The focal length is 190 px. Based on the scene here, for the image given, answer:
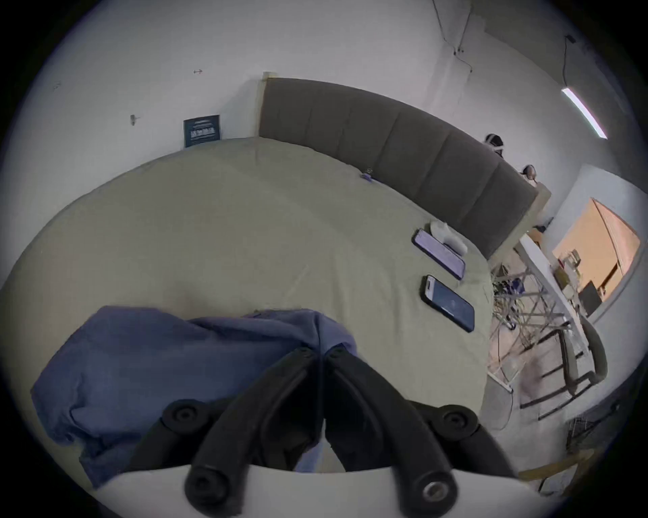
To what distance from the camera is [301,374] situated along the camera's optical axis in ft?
0.246

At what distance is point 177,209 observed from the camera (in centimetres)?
31.1

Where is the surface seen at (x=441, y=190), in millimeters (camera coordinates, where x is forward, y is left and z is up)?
(478, -351, 209)

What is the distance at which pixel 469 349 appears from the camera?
263mm

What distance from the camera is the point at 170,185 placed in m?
0.361

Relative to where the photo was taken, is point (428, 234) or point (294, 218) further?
point (428, 234)

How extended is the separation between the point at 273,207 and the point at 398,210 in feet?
1.074

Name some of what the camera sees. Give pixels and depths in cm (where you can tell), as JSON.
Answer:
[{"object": "white controller", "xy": [448, 234], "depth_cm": 46.6}, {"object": "shirt", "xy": [158, 357]}]

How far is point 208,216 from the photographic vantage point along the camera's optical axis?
0.318 m

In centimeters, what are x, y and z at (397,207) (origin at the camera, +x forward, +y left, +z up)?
(49.3, -20.3, 14.6)

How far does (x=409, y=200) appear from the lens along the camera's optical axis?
53.7 cm

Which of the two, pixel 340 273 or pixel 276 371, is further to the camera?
pixel 340 273

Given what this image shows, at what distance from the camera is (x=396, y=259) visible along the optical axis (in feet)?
1.191

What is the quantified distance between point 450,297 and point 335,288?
0.246 meters

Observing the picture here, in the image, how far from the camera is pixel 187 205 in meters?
0.324

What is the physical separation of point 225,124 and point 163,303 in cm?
88.5

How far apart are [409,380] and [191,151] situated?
0.894 meters

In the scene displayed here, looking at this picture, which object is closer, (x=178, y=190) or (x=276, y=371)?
(x=276, y=371)
